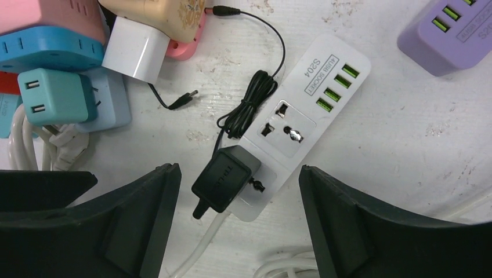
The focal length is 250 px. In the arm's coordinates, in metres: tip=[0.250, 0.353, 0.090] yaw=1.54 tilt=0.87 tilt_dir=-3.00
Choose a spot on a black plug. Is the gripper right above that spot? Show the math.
Black plug: pixel (223, 179)
Spot straight below the gripper: (240, 168)
Gap right in the image ~ -0.010 m
Gap up in the image ~ -0.007 m
Image right, in the arm's axes = (cos(yaw), sin(yaw)) = (cos(1.54), sin(1.54)) = (0.031, 1.000)
Image up, in the arm's axes = (-sin(yaw), cos(yaw)) = (-1.000, 0.031)
Move = gap right * image right + gap up * image up = -0.010 * (0.031, 1.000) + (-0.007) * (-1.000, 0.031) = (0.007, -0.010) m
Goal = tip + move = (0.250, 0.353) + (0.007, -0.010) = (0.257, 0.343) m
Length of the move = sqrt(0.007**2 + (-0.010)**2) = 0.012 m
Lined up (within 0.02 m)? 0.012 < 0.02, so yes
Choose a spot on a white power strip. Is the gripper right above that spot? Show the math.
White power strip: pixel (302, 110)
Spot straight below the gripper: (240, 168)
Gap right in the image ~ 0.039 m
Gap up in the image ~ 0.038 m
Image right, in the arm's axes = (cos(yaw), sin(yaw)) = (cos(1.54), sin(1.54)) = (0.031, 1.000)
Image up, in the arm's axes = (-sin(yaw), cos(yaw)) = (-1.000, 0.031)
Move = gap right * image right + gap up * image up = 0.039 * (0.031, 1.000) + 0.038 * (-1.000, 0.031) = (-0.037, 0.040) m
Goal = tip + move = (0.250, 0.353) + (-0.037, 0.040) = (0.213, 0.393) m
Length of the move = sqrt((-0.037)**2 + 0.040**2) = 0.054 m
Lined up (within 0.02 m)? 0.054 >= 0.02, so no
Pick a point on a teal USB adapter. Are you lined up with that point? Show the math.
Teal USB adapter: pixel (54, 95)
Spot straight below the gripper: (240, 168)
Gap right in the image ~ -0.142 m
Gap up in the image ~ 0.049 m
Image right, in the arm's axes = (cos(yaw), sin(yaw)) = (cos(1.54), sin(1.54)) = (0.031, 1.000)
Image up, in the arm's axes = (-sin(yaw), cos(yaw)) = (-1.000, 0.031)
Move = gap right * image right + gap up * image up = -0.142 * (0.031, 1.000) + 0.049 * (-1.000, 0.031) = (-0.053, -0.140) m
Goal = tip + move = (0.250, 0.353) + (-0.053, -0.140) = (0.197, 0.213) m
Length of the move = sqrt((-0.053)**2 + (-0.140)**2) = 0.150 m
Lined up (within 0.02 m)? 0.150 >= 0.02, so no
